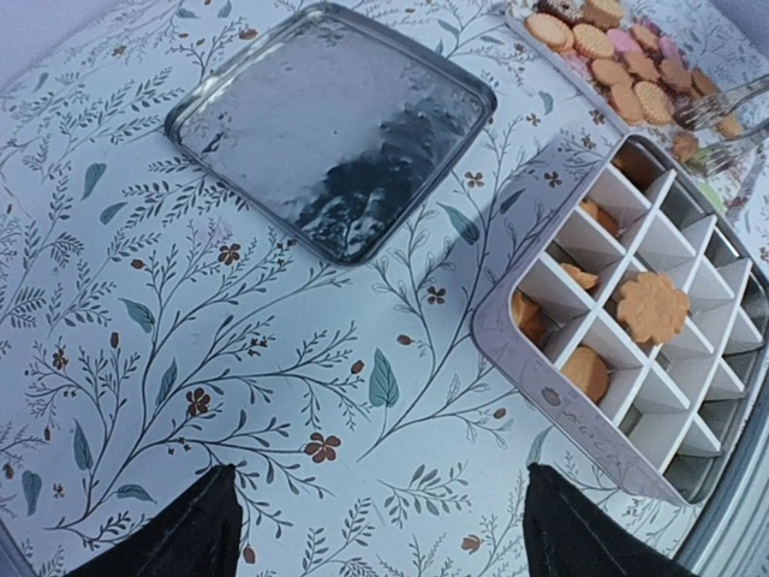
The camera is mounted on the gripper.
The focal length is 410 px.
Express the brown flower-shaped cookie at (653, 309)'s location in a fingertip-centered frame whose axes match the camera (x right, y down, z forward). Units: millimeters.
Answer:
(150, -37, 99)
